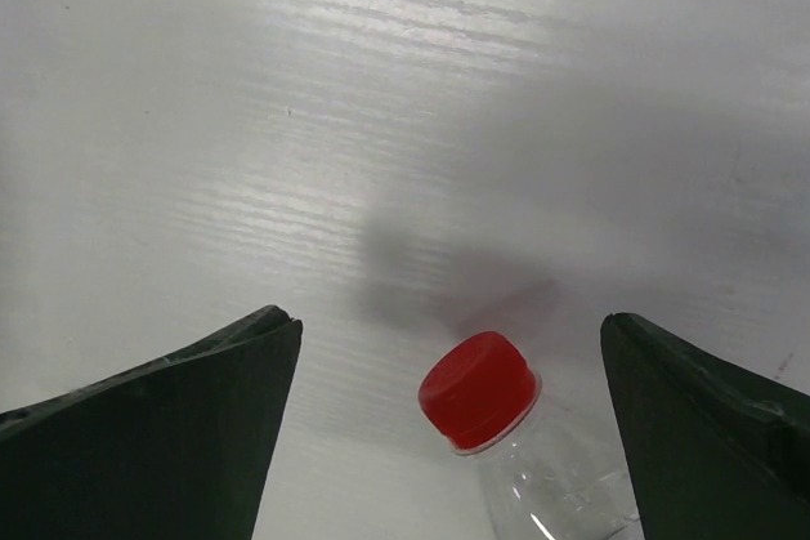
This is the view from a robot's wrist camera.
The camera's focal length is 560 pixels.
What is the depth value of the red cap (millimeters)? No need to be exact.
150
